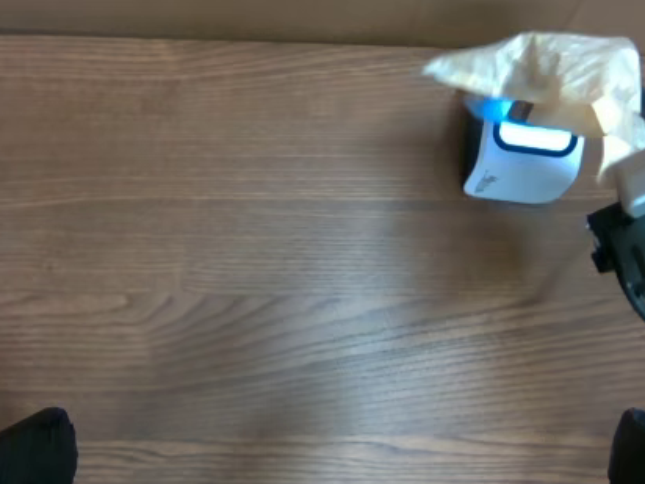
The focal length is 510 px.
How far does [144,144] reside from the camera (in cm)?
48.7

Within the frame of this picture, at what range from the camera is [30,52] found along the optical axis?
1.659 ft

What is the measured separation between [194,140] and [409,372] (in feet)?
0.962

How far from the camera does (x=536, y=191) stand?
17.91 inches

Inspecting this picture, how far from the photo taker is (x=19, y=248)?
0.462 metres

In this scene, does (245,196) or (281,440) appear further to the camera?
(245,196)

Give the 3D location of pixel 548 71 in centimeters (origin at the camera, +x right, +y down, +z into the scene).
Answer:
(13.6, -10.3, 30.5)

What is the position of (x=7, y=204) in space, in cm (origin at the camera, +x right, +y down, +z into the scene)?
(-28.9, -3.4, 47.1)

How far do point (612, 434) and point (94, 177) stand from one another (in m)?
0.520

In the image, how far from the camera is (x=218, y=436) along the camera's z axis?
1.409ft

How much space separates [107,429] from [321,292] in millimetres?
217

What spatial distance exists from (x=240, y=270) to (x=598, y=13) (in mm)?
406

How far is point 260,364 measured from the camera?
1.457 ft

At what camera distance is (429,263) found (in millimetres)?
468

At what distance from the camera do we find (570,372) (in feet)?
1.473

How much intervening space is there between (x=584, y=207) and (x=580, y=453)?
0.228 metres

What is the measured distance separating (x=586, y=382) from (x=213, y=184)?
38.7 cm

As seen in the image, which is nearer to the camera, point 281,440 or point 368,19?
point 281,440

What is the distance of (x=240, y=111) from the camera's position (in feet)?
1.632

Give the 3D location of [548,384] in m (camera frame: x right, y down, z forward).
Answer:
(0.204, 0.128, 0.446)

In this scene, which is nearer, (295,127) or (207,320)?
(207,320)
